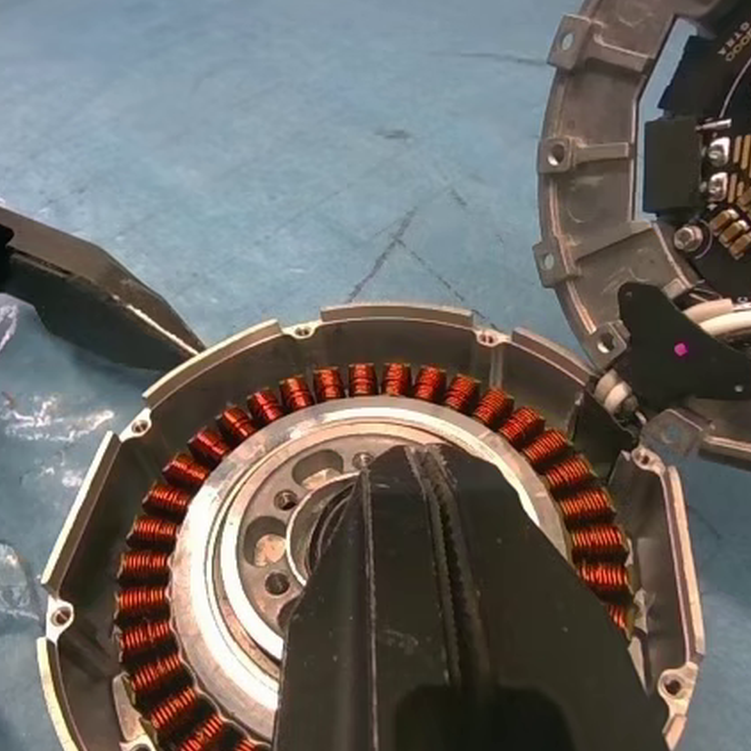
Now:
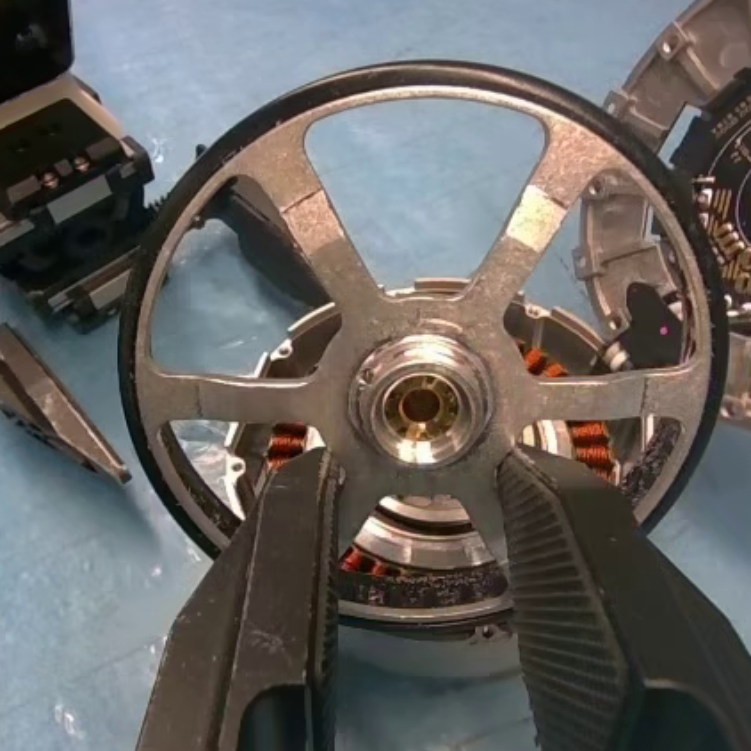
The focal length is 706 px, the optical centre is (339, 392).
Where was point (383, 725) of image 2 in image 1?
out of view
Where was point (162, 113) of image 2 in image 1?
out of view
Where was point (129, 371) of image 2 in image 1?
moved
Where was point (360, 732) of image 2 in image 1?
out of view
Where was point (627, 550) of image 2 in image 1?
on the gripper
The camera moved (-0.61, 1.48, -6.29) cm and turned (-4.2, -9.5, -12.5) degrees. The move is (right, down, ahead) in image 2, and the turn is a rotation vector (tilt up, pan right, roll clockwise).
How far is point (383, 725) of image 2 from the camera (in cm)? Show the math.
Same point in image 1: out of view, so can't triangulate
Estimated depth ≈ 14.9 cm
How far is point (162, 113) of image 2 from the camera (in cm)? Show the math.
Same point in image 1: out of view, so can't triangulate
Estimated depth ≈ 31.7 cm
